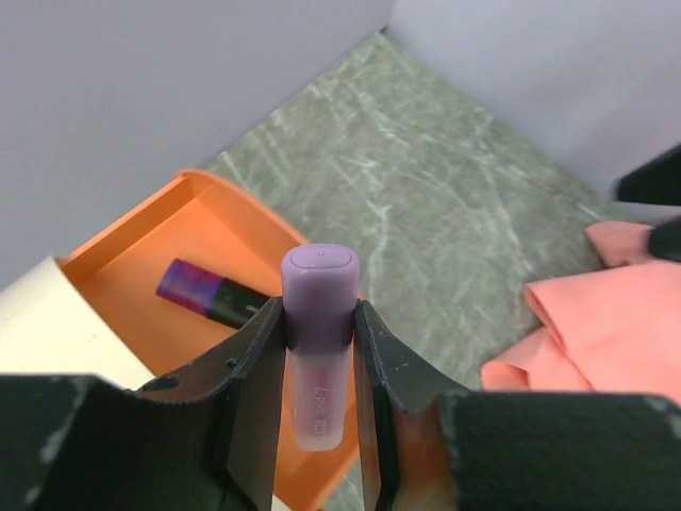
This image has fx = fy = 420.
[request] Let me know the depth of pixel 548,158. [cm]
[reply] Roughly 60.2 cm from the viewpoint.
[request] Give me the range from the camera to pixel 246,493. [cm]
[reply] Estimated at 7.8 cm.
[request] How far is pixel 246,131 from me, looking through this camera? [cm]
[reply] About 52.7 cm.
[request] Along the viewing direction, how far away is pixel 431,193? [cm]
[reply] Maybe 53.9 cm.
